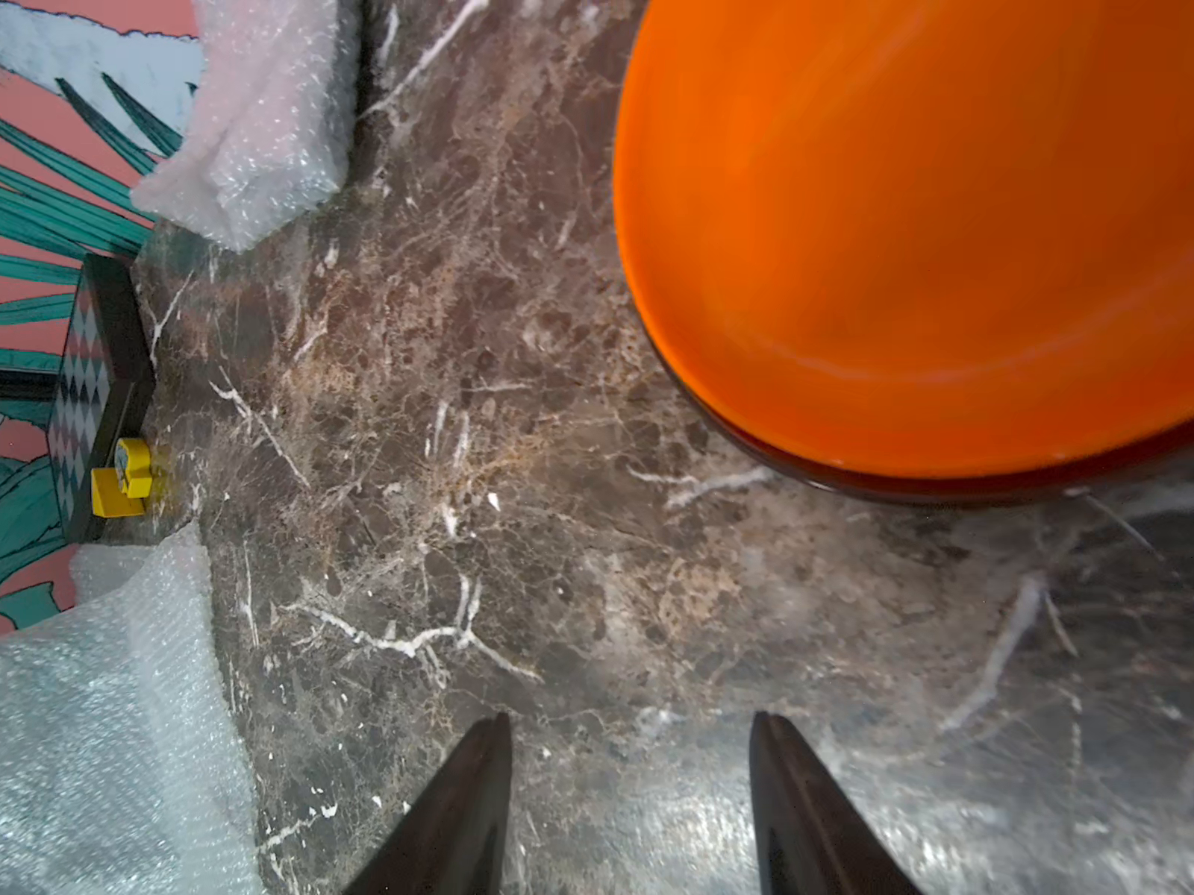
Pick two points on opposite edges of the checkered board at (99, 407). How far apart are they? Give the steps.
Physical size ≈ 29.9 cm
Edges: (73, 542), (127, 272)
Size in pixels = √((127 − 73)² + (542 − 272)²) = 275 px
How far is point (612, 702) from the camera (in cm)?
18.0
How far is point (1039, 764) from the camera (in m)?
0.11
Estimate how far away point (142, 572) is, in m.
0.45
